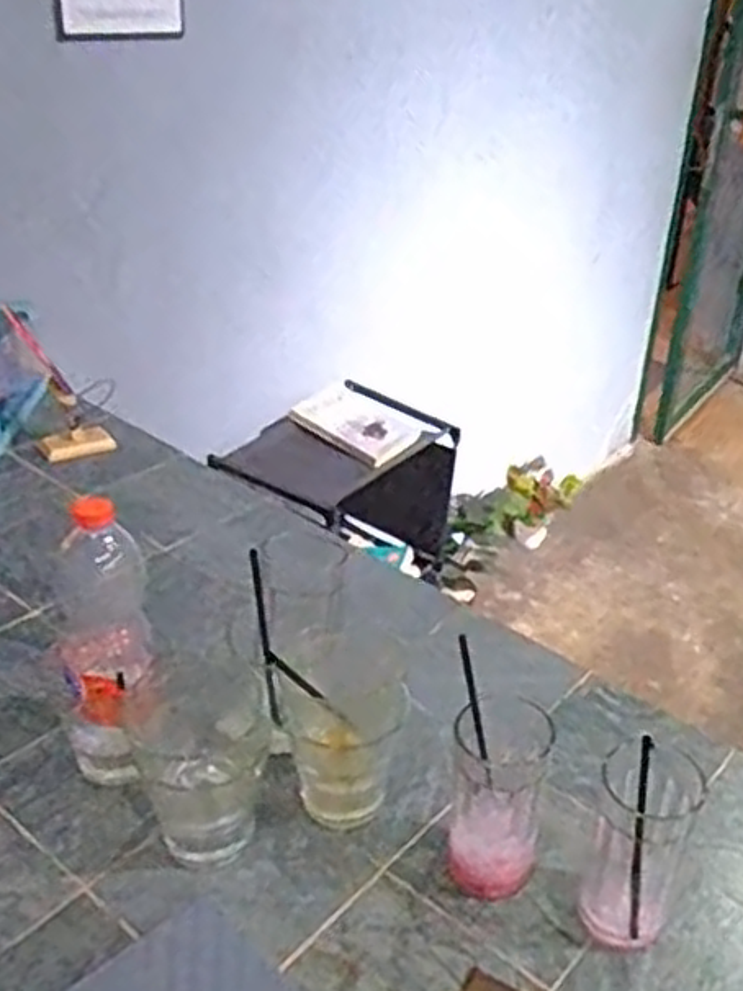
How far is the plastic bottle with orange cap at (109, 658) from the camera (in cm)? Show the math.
Opposite edges: (94, 495), (113, 786)
Real size ≈ 21.5 cm
Size in the image = √((113 - 94)² + (786 - 495)²) = 292 px
Focal length ≈ 980 px
Distance from the camera = focal length · real size / size in the image = 980 · 21.5 / 292 = 72.2 cm
